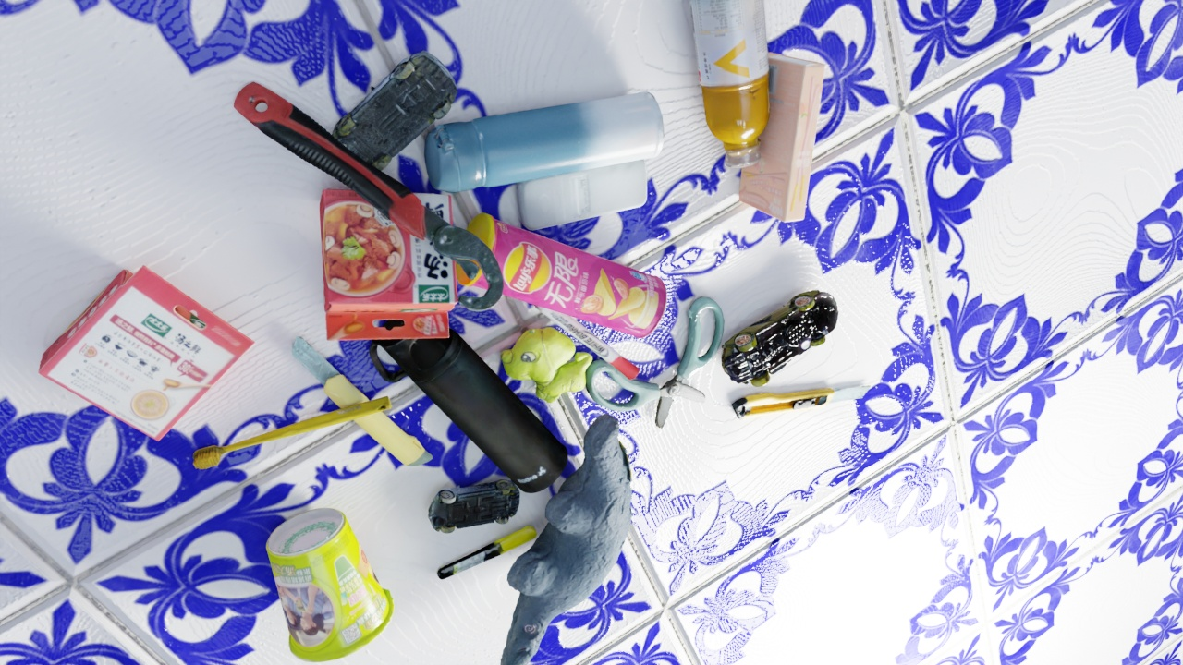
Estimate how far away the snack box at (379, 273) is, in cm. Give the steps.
Opposite edges: (349, 190), (349, 339)
Actual size ≈ 13.3 cm
Size in pixels = 339 - 190 = 149 px
Focal length ≈ 850 px
Depth = focal length × actual size / size in pixels = 850 × 13.3 / 149 = 75.9 cm
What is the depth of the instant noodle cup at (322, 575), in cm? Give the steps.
Opposite edges: (313, 508), (350, 654)
Actual size ≈ 15.4 cm
Size in pixels = √((350 - 313)² + (654 - 508)²) = 151 px
Depth = focal length × actual size / size in pixels = 850 × 15.4 / 151 = 86.7 cm
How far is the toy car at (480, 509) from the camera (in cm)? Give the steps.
Opposite edges: (428, 513), (520, 496)
Actual size ≈ 10.4 cm
Size in pixels = √((520 - 428)² + (513 - 496)²) = 94 px
Depth = focal length × actual size / size in pixels = 850 × 10.4 / 94 = 94.0 cm
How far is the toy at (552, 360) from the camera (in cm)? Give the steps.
Opposite edges: (516, 341), (584, 389)
Actual size ≈ 8.9 cm
Size in pixels = √((584 - 516)² + (389 - 341)²) = 83 px
Depth = focal length × actual size / size in pixels = 850 × 8.9 / 83 = 91.1 cm
